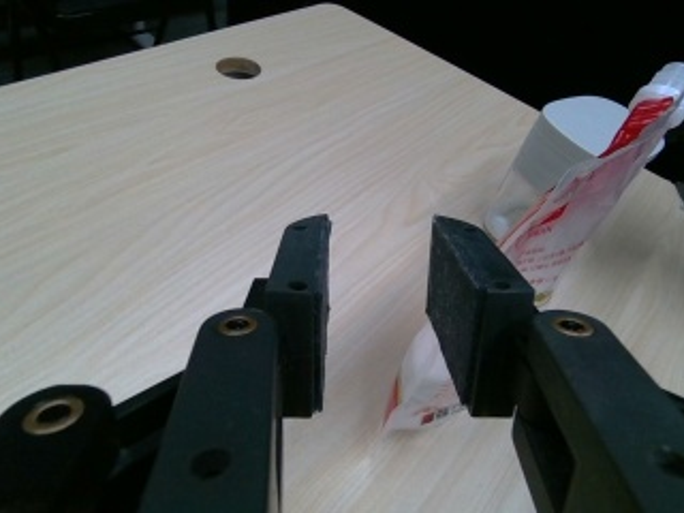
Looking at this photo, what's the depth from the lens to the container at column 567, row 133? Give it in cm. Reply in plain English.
The estimated depth of the container at column 567, row 133 from the camera is 31.4 centimetres.
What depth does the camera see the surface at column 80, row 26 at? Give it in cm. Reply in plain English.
From the viewpoint of this photo, the surface at column 80, row 26 is 101.4 centimetres away.
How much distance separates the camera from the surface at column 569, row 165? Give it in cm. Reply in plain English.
The surface at column 569, row 165 sits 31.7 centimetres from the camera.
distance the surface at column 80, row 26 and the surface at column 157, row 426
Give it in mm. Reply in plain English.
The segment joining the surface at column 80, row 26 and the surface at column 157, row 426 has a length of 1211 millimetres.
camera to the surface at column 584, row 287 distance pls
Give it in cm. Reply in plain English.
In this image, the depth of the surface at column 584, row 287 is roughly 37.9 centimetres.
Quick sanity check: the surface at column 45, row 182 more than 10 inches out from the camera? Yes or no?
yes
